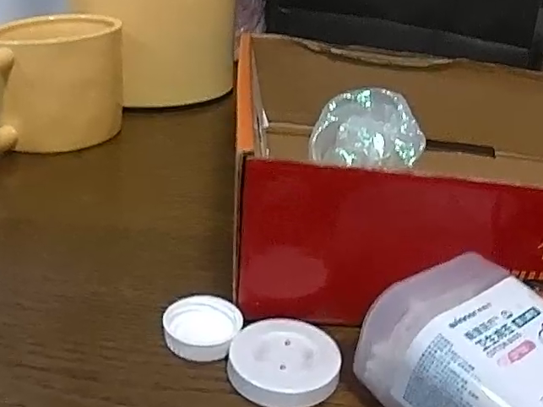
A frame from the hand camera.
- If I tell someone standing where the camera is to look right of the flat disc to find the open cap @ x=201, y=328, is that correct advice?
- No
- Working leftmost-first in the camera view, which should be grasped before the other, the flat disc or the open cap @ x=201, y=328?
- The open cap
